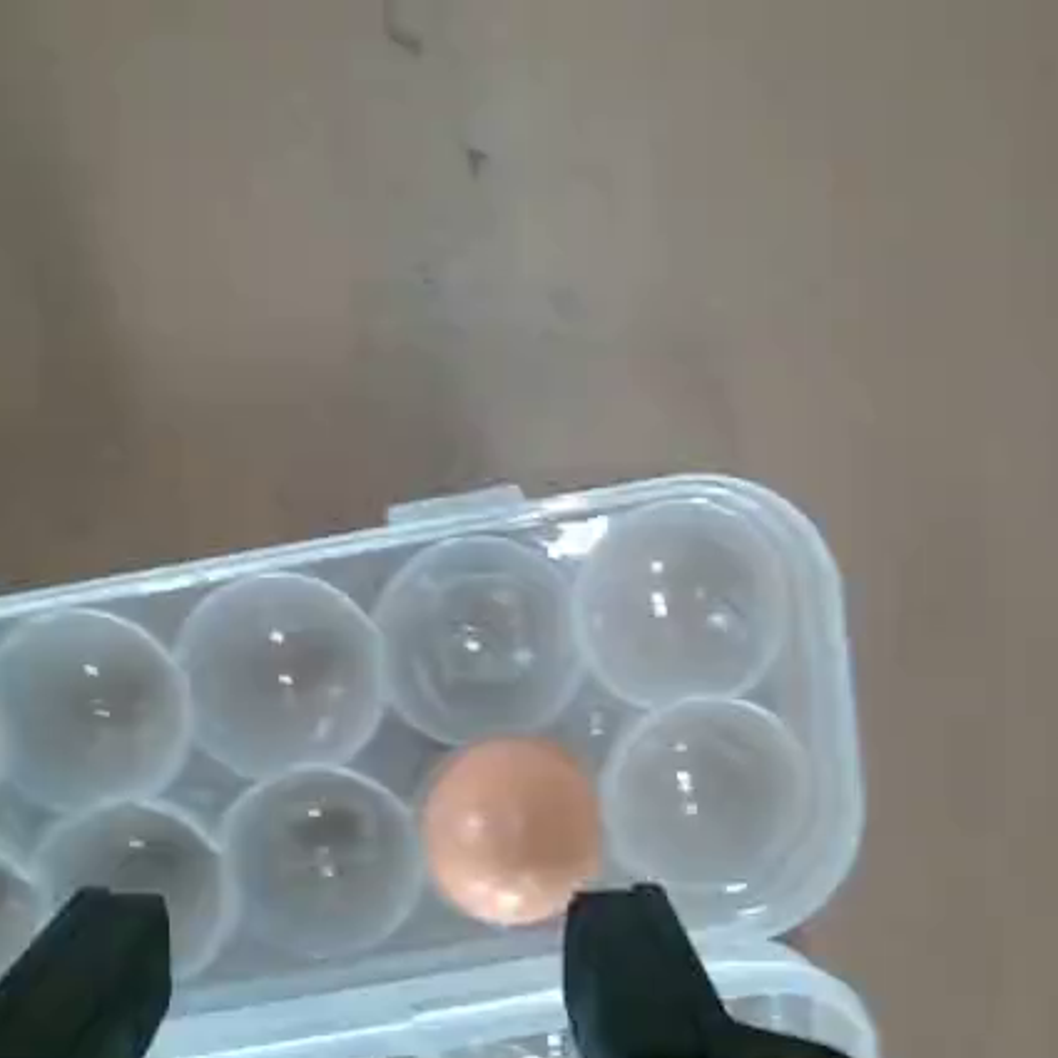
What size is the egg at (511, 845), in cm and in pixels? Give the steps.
Physical span ≈ 4.1 cm
Edge pixels: (511, 740), (511, 924)
Span in the image = 924 - 740 = 184 px
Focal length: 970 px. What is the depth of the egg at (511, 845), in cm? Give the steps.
Distance = focal length · physical span / span in the image = 970 · 4.1 / 184 = 21.6 cm
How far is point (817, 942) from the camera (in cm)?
26.5
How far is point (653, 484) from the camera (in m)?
0.21
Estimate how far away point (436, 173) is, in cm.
23.7
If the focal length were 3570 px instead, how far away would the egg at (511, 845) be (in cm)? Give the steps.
Distance = focal length · physical span / span in the image = 3570 · 4.1 / 184 = 79.5 cm
